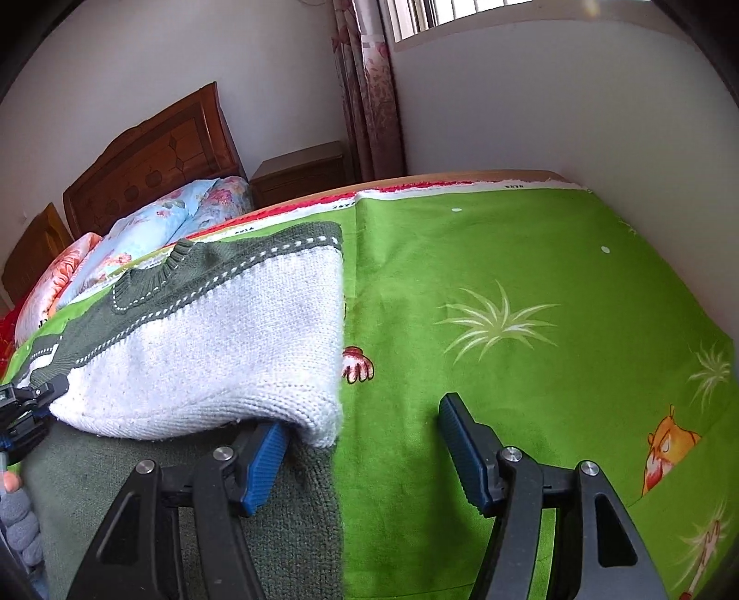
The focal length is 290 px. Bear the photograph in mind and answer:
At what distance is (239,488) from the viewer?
0.063 metres

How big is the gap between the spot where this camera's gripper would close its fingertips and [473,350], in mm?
60

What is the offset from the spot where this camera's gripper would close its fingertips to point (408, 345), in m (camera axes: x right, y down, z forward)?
(0.021, -0.024, 0.021)

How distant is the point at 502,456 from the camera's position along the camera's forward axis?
72 millimetres

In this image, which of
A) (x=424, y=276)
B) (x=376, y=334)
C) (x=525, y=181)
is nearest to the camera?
(x=376, y=334)

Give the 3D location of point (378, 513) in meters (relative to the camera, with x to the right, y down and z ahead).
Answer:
(0.004, 0.077, 0.095)

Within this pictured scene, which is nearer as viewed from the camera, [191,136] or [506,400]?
[506,400]

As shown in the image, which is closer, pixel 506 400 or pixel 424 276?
pixel 506 400

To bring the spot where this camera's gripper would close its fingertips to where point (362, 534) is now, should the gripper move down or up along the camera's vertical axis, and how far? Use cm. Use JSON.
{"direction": "down", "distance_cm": 4.8}

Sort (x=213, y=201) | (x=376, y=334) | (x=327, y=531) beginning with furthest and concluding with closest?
(x=213, y=201)
(x=376, y=334)
(x=327, y=531)

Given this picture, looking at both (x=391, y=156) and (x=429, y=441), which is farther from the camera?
(x=391, y=156)

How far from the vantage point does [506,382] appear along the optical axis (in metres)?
0.127

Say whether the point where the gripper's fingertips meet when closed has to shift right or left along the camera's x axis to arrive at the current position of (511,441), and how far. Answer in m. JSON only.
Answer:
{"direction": "right", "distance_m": 0.062}

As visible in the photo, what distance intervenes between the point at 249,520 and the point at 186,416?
57 millimetres

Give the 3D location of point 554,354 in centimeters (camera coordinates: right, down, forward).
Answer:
(10.2, 1.8, 13.1)

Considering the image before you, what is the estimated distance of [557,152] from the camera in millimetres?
292

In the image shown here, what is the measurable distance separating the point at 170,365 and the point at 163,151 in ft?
5.793

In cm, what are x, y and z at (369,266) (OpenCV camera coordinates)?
(0.1, -4.0, 20.1)

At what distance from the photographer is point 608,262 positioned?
17.0 cm

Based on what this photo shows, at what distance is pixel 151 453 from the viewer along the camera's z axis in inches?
4.64

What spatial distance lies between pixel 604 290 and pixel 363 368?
0.182 m

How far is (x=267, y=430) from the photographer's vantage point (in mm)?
91

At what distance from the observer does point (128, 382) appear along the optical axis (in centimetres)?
14.0

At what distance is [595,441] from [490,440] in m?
0.068

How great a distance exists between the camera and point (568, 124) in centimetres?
24.1

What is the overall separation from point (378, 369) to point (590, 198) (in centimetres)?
33.5

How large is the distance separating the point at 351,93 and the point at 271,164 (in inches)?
24.16
